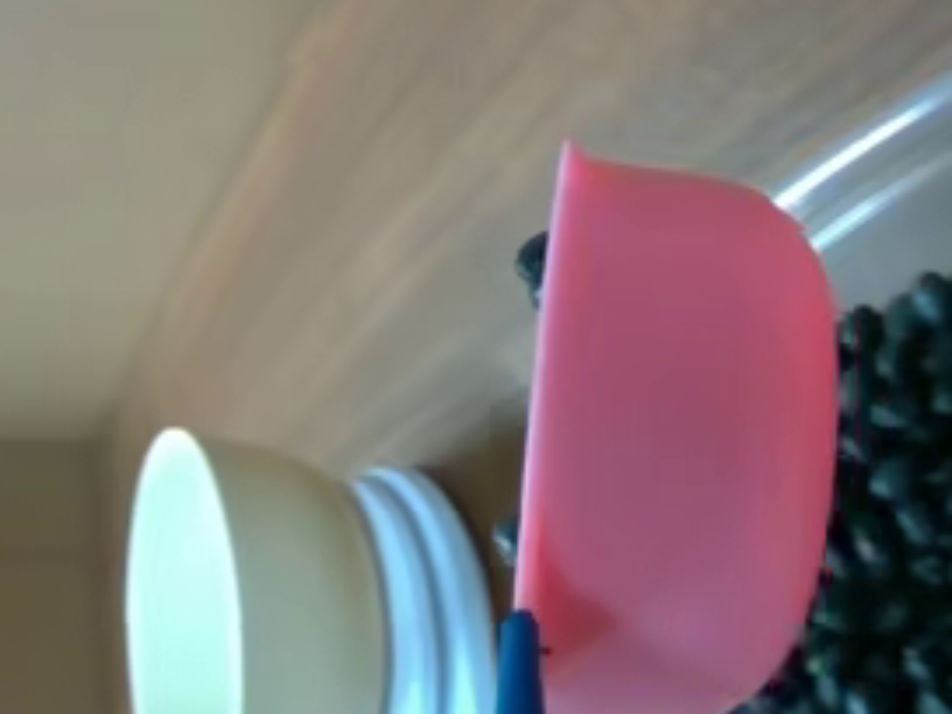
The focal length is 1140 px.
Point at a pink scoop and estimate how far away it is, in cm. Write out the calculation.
Position in the image: (680, 383)
Edges: (531, 430), (831, 455)
Size in the image = √((831 − 531)² + (455 − 430)²) = 301 px
Physical size ≈ 3.7 cm
Depth = focal length × physical size / size in the image = 1140 × 3.7 / 301 = 14.0 cm
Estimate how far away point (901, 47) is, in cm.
26.3
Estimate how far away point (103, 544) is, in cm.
111.9
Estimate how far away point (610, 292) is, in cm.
13.7
